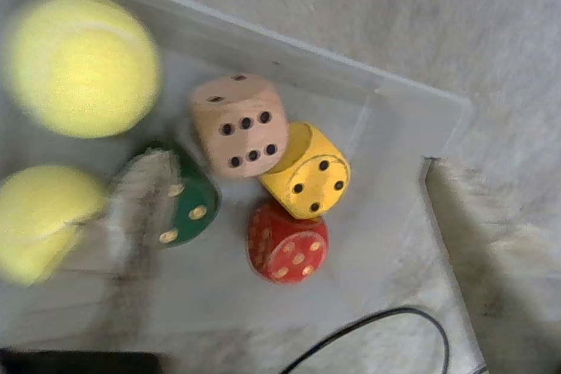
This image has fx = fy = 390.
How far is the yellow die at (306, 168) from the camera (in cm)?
23.9
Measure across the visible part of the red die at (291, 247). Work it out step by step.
Physical span: about 6.2 cm
Edge pixels: (246, 231), (325, 260)
Span in the image = sqrt((325 - 246)^2 + (260 - 231)^2) = 84 px
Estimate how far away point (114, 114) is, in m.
0.17
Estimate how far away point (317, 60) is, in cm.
25.8
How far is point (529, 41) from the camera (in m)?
0.33
